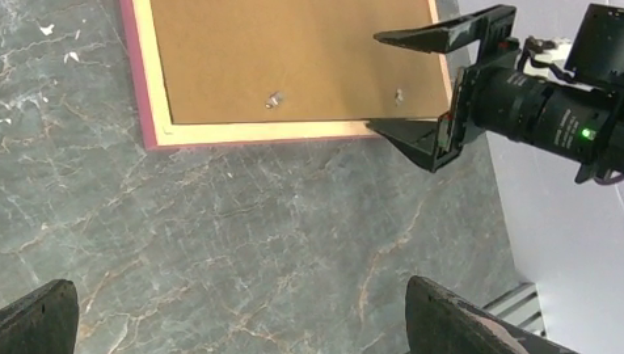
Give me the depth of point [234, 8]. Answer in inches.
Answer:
20.1 inches.
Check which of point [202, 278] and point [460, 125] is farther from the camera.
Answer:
Point [460, 125].
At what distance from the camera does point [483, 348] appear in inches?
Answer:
4.0 inches.
